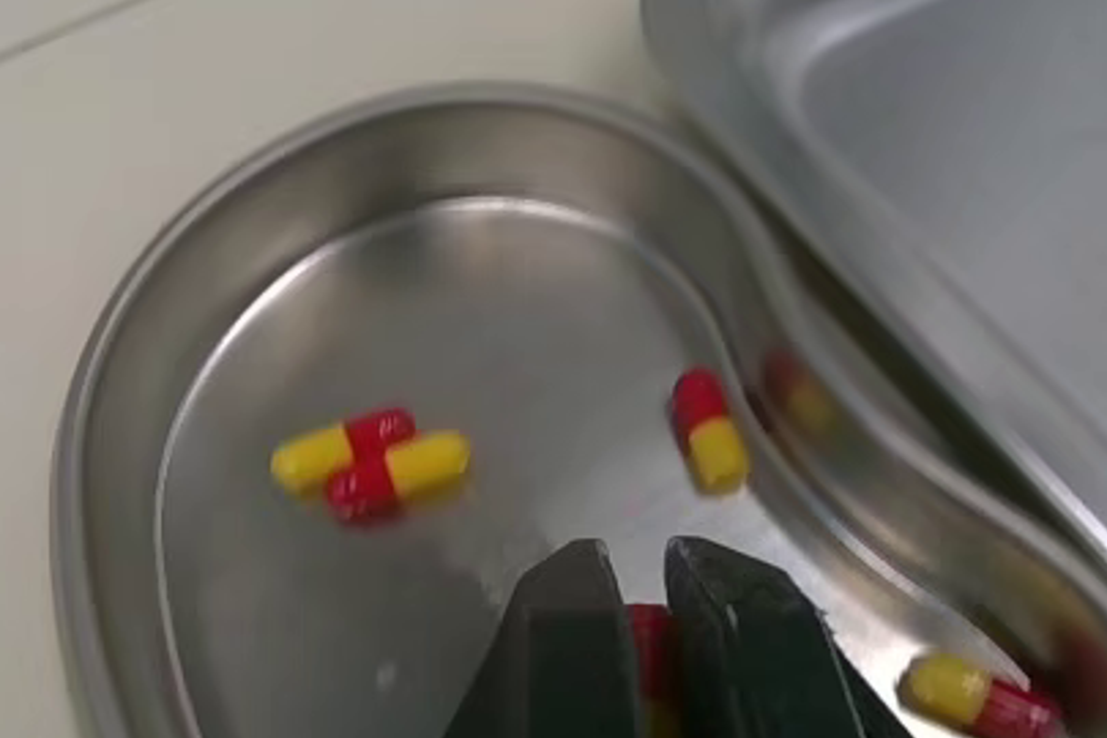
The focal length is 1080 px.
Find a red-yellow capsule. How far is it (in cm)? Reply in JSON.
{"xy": [706, 433], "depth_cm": 16.4}
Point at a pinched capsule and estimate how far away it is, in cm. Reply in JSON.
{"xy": [958, 692], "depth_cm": 14.2}
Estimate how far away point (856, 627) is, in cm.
15.0
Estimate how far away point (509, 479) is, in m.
0.17
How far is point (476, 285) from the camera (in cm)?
18.0
